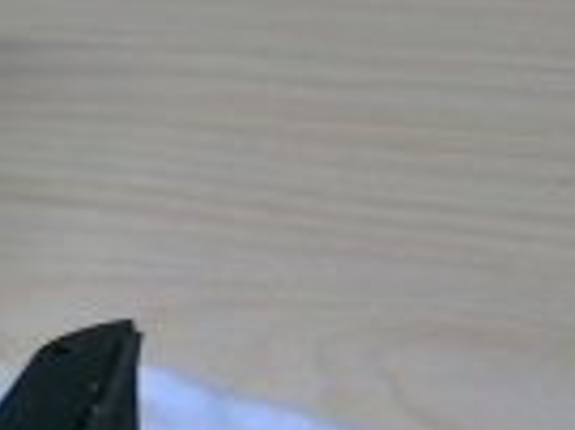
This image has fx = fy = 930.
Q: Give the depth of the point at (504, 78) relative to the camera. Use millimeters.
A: 271
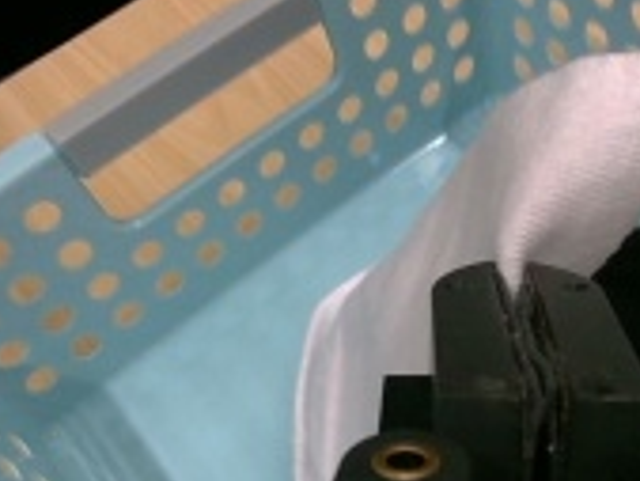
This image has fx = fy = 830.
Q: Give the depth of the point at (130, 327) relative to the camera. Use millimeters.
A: 256
